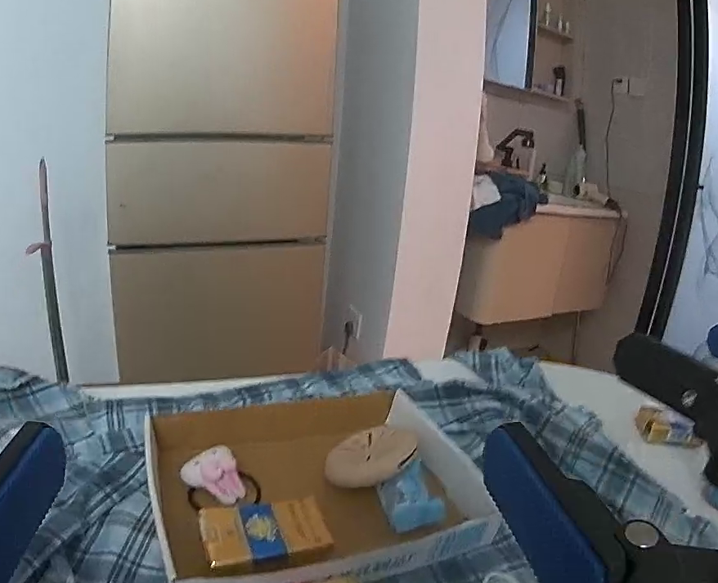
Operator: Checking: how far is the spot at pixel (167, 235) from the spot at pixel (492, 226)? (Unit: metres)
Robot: 0.97
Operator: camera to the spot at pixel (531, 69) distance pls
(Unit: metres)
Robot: 1.93
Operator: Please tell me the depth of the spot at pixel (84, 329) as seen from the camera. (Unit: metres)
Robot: 1.53
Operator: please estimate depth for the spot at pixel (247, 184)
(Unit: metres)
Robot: 1.10
